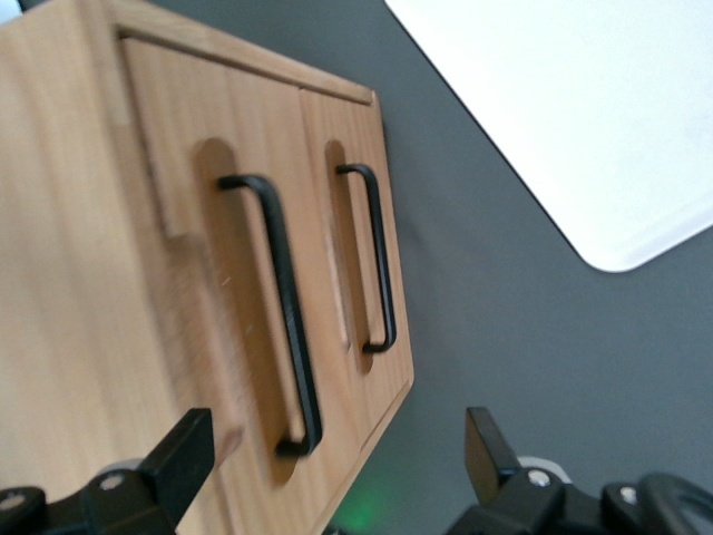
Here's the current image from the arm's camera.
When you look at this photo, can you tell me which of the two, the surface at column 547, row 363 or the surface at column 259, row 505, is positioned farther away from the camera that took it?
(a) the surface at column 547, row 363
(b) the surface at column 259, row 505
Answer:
(a) the surface at column 547, row 363
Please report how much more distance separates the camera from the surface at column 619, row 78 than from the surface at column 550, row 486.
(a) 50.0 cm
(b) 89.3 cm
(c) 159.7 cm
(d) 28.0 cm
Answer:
(d) 28.0 cm
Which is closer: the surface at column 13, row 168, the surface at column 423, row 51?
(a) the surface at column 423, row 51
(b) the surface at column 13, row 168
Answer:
(b) the surface at column 13, row 168
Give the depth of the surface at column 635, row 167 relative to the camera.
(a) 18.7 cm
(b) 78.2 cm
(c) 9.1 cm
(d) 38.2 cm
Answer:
(d) 38.2 cm
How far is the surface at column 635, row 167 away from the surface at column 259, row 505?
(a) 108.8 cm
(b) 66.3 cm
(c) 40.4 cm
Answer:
(c) 40.4 cm
